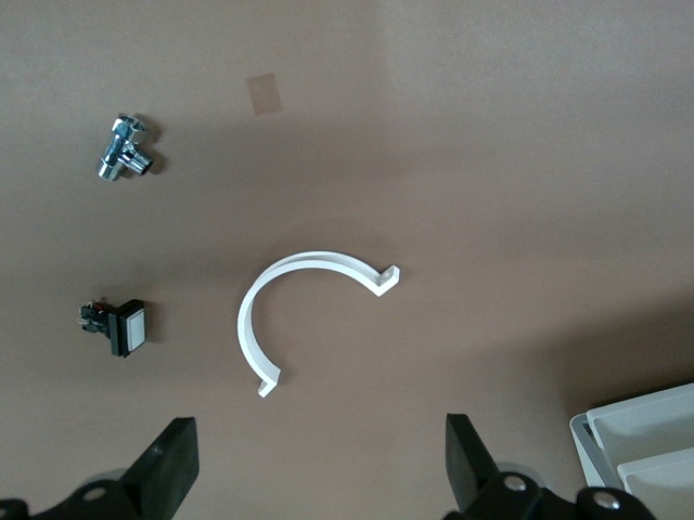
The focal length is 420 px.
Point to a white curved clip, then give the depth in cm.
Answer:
(248, 298), 40.3 cm

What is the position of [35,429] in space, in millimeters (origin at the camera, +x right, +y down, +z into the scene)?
(-384, 201, 507)

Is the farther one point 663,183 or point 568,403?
point 568,403

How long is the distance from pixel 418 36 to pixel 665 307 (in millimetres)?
347

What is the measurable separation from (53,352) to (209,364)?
0.176m

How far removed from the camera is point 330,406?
1.553ft

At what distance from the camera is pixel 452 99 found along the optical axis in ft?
1.125

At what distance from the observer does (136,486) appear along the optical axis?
4.43 inches

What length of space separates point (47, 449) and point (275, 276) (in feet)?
1.272

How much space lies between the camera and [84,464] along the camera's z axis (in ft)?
1.726

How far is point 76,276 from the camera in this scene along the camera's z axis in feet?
1.388

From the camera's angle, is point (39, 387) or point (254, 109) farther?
point (39, 387)

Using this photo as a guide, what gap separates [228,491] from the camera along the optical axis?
21.06 inches

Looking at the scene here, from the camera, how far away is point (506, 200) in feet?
1.227

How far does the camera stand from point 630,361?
1.418 feet

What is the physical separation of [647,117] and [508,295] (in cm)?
18.8

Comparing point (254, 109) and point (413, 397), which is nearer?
point (254, 109)

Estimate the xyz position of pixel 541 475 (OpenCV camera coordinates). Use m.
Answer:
(0.230, 0.253, 0.500)
